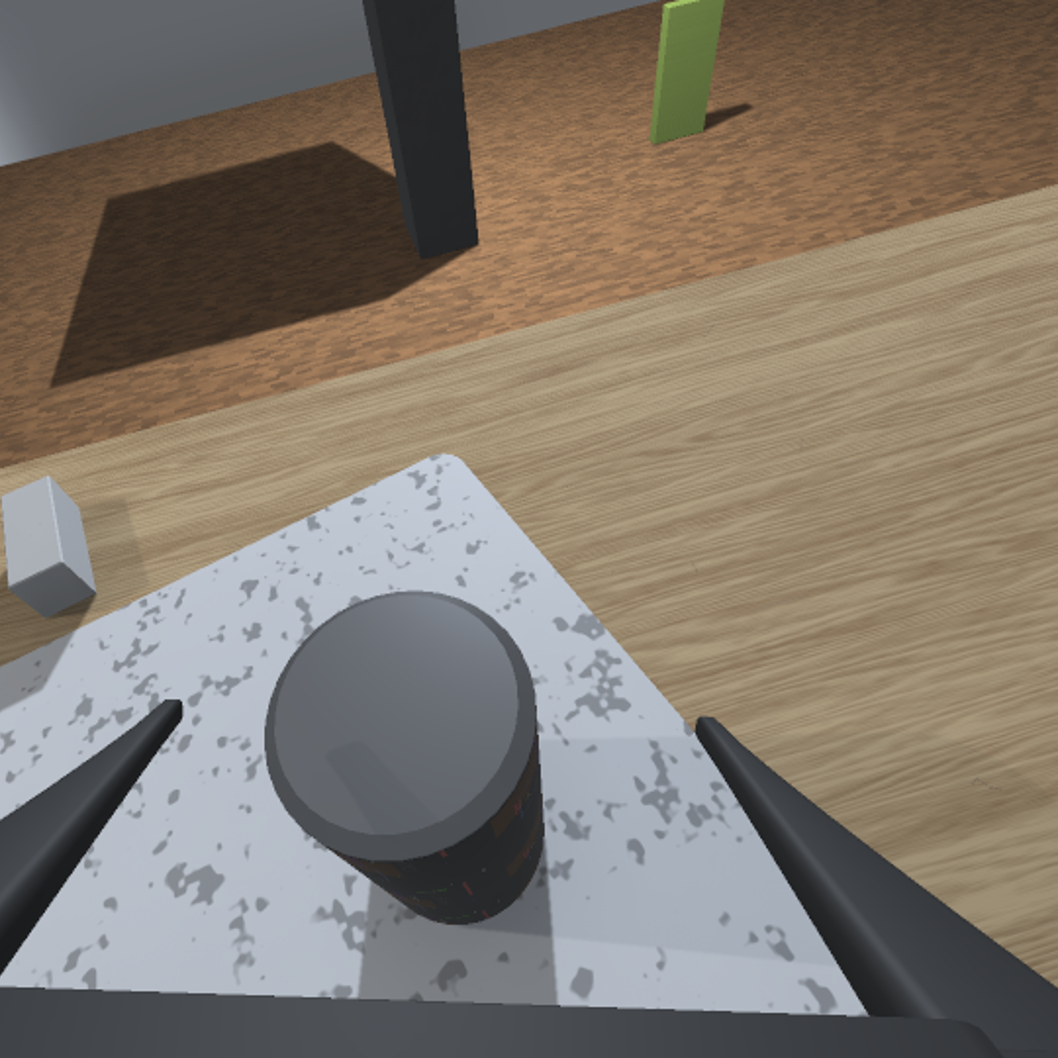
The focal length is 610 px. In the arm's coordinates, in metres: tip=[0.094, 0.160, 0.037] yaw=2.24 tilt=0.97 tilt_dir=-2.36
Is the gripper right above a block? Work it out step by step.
Block: at (46, 547)
Going straight down, the gripper lands at: (447, 737)
Error right in the picture: about -0.231 m
Error up in the picture: about 0.141 m
Picture right, in the arm's axes = (cos(yaw), sin(yaw)) = (cos(2.24), sin(2.24)) = (-0.620, 0.784)
Picture up, in the arm's axes = (-sin(yaw), cos(yaw)) = (-0.784, -0.620)
Move = error right * picture right + error up * picture up = -0.231 * (-0.620, 0.784) + 0.141 * (-0.784, -0.620) = (0.033, -0.269) m
Goal = tip + move = (0.094, 0.160) + (0.033, -0.269) = (0.127, -0.109) m
Distance to move = sqrt(0.033^2 + (-0.269)^2) = 0.271 m
Lined up (within 0.02 m)? 0.271 >= 0.02, so no
